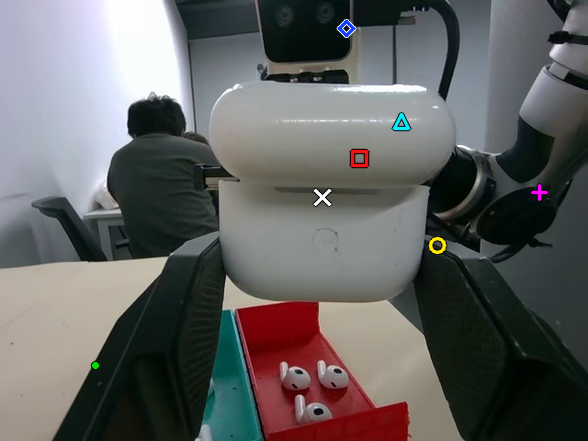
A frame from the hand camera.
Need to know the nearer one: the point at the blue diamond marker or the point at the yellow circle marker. The point at the yellow circle marker
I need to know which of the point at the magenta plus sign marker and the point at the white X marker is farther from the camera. The point at the magenta plus sign marker
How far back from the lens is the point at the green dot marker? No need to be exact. 60 mm
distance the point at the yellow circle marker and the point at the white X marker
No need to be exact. 31 mm
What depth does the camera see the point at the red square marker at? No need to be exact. 70 mm
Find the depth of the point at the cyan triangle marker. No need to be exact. 69 mm
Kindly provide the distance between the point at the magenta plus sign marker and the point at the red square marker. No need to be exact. 312 mm
